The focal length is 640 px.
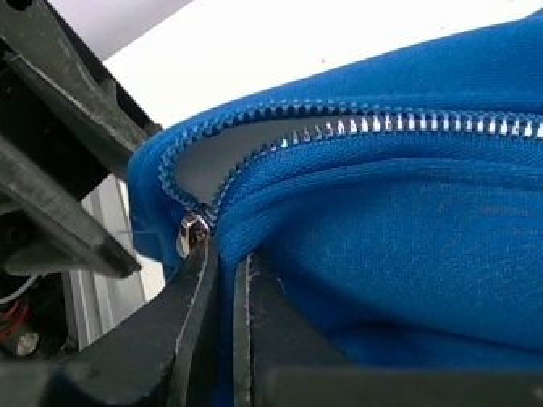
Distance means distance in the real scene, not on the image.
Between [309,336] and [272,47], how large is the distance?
1.692 ft

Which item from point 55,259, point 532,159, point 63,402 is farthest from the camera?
point 55,259

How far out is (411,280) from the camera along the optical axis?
137 mm

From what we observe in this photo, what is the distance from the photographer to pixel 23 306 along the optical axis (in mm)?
500

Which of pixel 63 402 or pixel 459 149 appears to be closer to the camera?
pixel 63 402

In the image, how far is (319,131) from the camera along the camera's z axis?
13.7 cm

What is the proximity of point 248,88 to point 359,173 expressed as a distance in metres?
0.436

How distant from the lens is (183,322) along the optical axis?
0.316 ft

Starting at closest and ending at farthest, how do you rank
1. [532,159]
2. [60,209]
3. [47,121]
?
[532,159] < [60,209] < [47,121]

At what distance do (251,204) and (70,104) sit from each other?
0.068 meters

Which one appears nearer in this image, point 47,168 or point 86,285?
point 47,168

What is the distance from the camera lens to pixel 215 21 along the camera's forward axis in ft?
2.177

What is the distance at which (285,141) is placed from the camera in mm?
137

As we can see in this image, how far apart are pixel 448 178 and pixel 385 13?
0.427m

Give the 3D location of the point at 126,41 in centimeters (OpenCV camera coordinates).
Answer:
(-17.5, -19.7, 75.8)

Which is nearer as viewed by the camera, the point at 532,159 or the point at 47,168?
the point at 532,159

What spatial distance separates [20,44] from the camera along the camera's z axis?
17.3cm

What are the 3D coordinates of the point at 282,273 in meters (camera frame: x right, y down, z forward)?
(0.002, 0.016, 0.144)

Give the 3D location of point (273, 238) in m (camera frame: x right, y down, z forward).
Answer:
(0.000, 0.008, 0.139)

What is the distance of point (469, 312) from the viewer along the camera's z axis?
0.445ft

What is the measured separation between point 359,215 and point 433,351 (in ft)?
0.117

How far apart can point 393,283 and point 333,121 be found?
0.123 ft

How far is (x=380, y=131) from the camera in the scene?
134 millimetres
